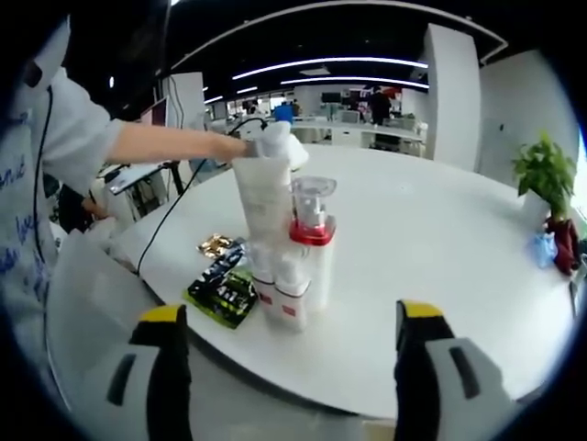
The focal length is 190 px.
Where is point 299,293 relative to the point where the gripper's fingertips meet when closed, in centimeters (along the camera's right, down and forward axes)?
(-0.5, 1.0, 3.5)

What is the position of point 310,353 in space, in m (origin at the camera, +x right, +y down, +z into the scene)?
(0.021, 0.149, 0.177)

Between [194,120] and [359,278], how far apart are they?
14.691 feet

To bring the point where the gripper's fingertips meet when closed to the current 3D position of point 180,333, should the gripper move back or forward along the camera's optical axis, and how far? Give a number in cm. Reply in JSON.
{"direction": "back", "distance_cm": 5.7}

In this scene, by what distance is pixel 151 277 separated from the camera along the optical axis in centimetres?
28.2

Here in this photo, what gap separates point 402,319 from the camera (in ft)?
0.274

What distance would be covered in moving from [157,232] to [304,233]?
439 mm

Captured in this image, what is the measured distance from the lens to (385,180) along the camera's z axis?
0.592 m

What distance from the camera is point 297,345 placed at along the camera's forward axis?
18.7 cm

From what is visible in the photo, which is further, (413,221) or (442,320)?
(413,221)

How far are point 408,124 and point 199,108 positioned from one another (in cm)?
444.0

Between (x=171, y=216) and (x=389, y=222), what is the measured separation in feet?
1.878

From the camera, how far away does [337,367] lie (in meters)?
0.158

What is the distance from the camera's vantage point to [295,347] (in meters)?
0.185

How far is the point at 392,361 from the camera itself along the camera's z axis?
0.150m

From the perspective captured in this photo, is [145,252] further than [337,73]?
No

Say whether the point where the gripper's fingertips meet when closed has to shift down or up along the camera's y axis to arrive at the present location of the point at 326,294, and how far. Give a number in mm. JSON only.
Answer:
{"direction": "down", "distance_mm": 32}

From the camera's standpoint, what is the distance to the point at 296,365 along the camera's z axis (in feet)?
0.543

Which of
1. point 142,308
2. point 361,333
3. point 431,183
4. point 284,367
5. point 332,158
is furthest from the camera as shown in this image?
point 332,158

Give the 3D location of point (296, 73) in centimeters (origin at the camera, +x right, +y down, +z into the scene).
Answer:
(14.0, -419.8, 440.6)

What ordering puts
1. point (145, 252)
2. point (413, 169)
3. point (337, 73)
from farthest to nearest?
point (337, 73)
point (413, 169)
point (145, 252)

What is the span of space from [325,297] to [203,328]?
0.541ft

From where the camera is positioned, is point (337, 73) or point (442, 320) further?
point (337, 73)

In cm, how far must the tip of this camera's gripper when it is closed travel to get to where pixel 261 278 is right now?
6.3

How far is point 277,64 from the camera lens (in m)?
3.742

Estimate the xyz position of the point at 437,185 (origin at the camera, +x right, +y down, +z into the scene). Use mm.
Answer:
(535, -126, 554)

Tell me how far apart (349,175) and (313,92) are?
539.2cm
